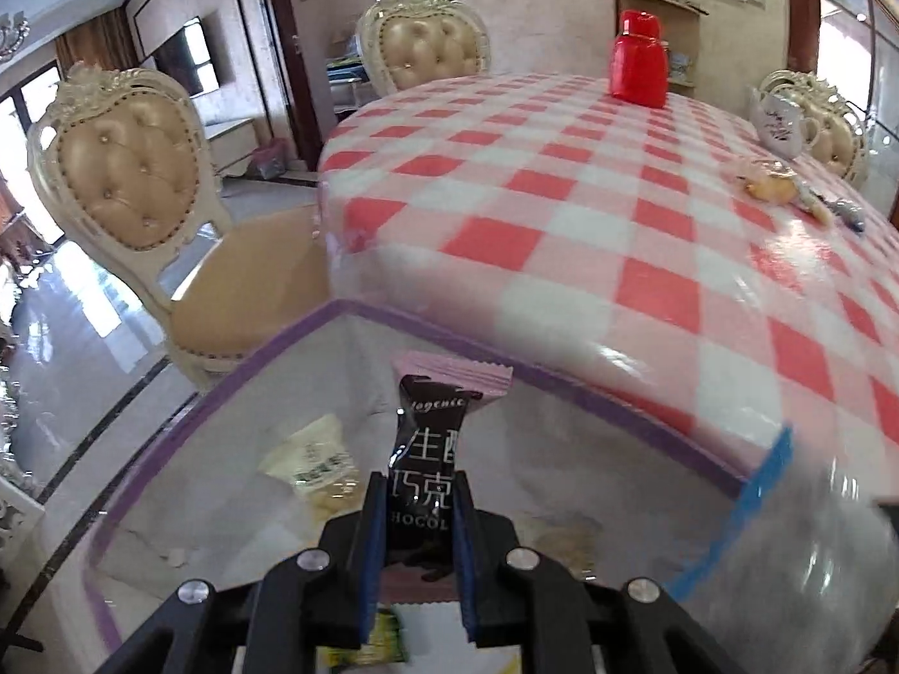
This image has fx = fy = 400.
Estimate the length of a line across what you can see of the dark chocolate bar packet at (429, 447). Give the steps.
Real size ≈ 5.6 cm
Edges: (410, 564), (441, 382)
Apparent size = √((441 - 410)² + (564 - 382)²) = 185 px
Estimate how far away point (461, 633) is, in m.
0.214
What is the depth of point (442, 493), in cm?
11.1
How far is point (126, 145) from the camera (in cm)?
57.0
